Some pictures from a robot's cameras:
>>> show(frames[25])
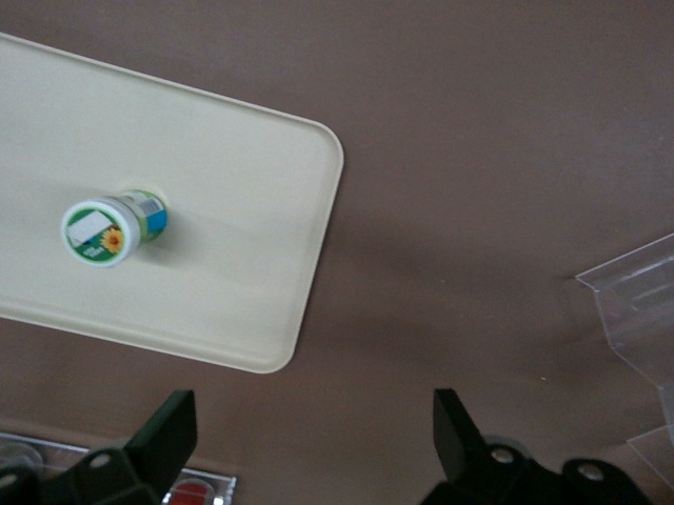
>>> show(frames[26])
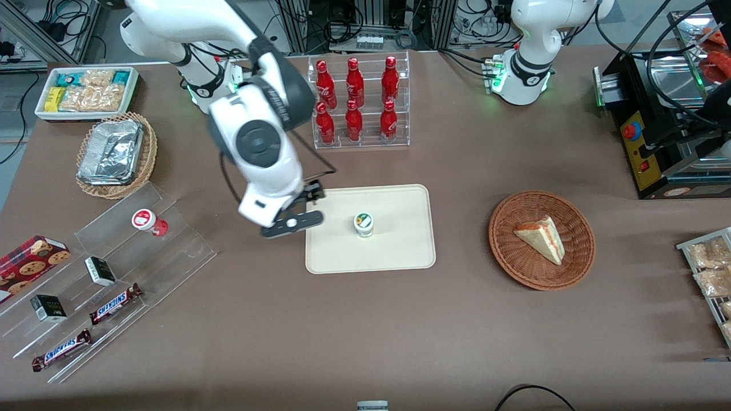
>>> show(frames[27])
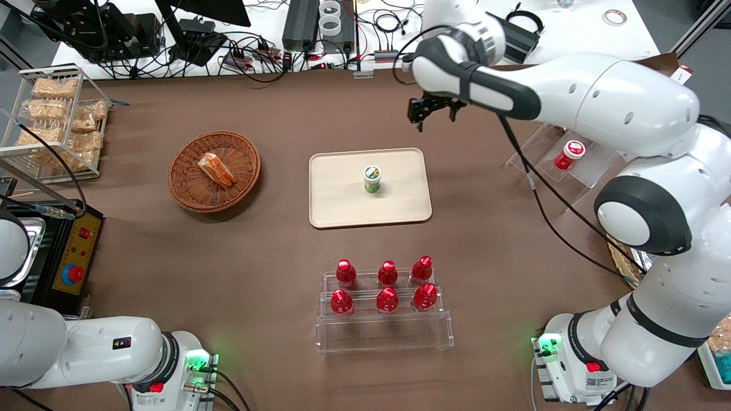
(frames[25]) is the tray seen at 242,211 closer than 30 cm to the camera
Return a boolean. False
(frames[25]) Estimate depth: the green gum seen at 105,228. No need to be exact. Roughly 31 cm.
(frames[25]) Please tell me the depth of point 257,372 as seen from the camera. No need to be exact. Close to 45 cm.
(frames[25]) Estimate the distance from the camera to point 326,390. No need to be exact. About 46 cm.
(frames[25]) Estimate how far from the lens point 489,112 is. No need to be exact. That's 39 cm.
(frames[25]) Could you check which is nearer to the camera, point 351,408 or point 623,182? Pretty sure it's point 623,182.
